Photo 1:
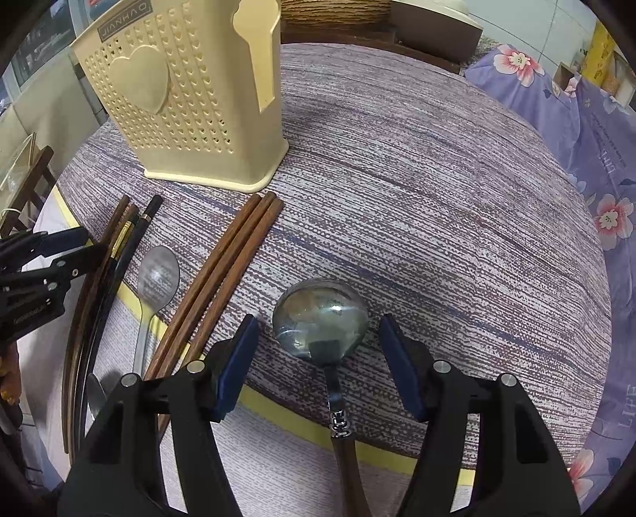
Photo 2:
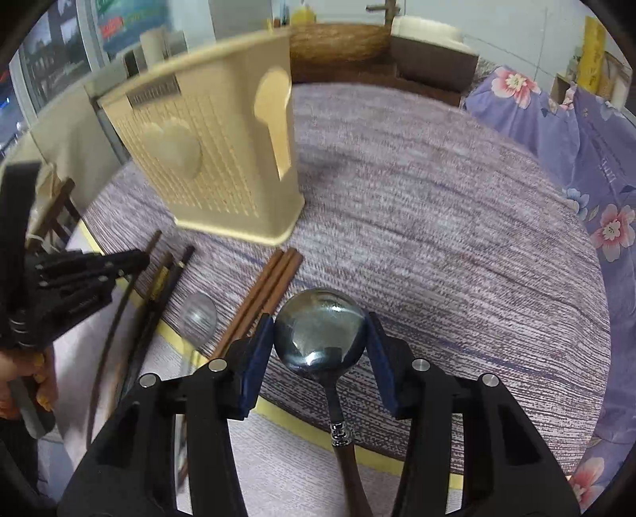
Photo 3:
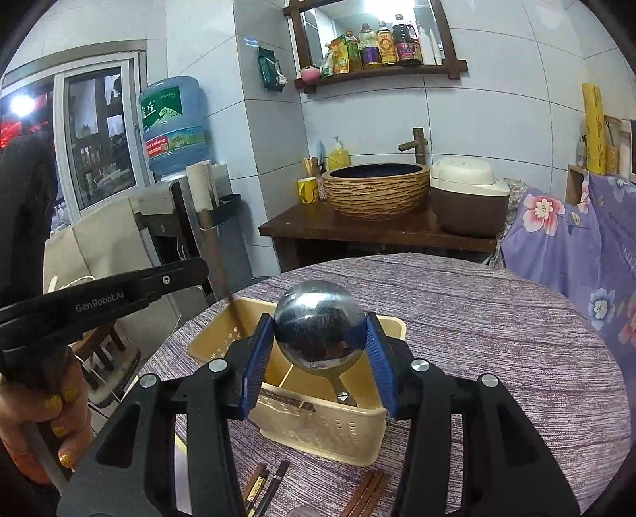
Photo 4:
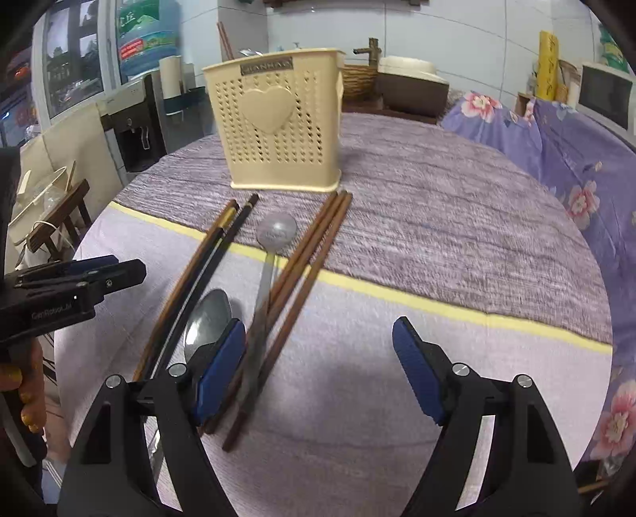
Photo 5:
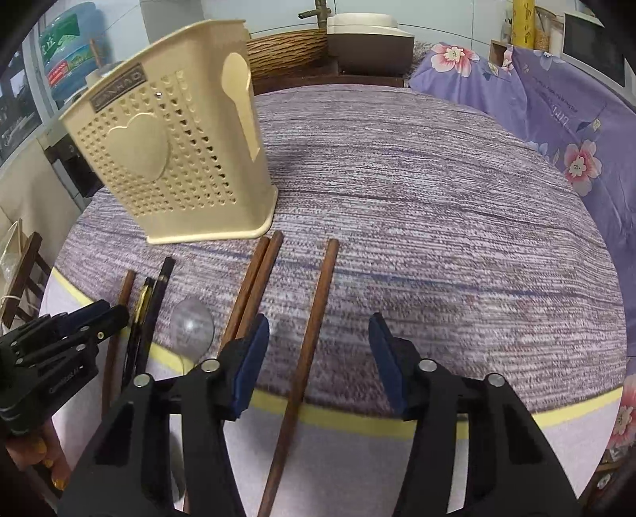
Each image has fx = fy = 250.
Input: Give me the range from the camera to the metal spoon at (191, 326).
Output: 0.130 m
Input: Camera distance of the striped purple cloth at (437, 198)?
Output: 0.190 m
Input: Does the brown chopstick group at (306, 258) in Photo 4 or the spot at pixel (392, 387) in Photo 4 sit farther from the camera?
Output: the brown chopstick group at (306, 258) in Photo 4
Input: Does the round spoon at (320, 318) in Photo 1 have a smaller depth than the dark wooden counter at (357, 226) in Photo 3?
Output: yep
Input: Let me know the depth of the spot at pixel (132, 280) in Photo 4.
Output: 0.136 m
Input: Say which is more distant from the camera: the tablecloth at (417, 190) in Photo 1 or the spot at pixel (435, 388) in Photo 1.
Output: the tablecloth at (417, 190) in Photo 1
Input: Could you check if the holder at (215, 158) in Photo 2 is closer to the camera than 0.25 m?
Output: yep
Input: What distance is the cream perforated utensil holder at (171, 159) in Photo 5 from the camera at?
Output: 0.124 m
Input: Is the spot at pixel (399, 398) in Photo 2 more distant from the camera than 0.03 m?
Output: yep
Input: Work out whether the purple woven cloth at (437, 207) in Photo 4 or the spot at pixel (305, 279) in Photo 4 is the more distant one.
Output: the purple woven cloth at (437, 207) in Photo 4
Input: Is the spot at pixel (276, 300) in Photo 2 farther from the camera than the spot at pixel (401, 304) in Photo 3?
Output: nope
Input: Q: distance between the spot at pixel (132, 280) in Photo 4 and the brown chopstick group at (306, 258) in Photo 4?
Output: 0.134 m
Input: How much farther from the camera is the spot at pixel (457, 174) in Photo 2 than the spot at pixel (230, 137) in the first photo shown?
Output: 0.118 m
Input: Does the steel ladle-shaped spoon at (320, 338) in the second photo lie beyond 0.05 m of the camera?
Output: yep
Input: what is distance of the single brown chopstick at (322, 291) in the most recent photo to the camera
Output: 0.149 m
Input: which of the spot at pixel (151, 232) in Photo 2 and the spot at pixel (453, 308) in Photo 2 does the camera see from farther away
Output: the spot at pixel (151, 232) in Photo 2
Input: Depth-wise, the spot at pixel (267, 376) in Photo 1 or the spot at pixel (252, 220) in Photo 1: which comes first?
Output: the spot at pixel (267, 376) in Photo 1
